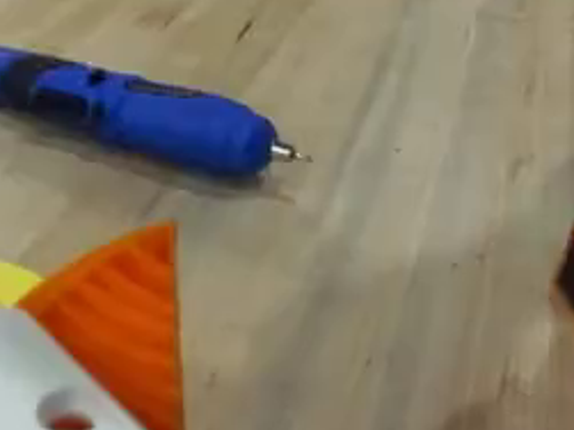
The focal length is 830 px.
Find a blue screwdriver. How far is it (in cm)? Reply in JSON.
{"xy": [186, 126], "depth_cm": 48.7}
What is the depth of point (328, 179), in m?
0.518
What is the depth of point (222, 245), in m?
0.456
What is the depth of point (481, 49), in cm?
70.2
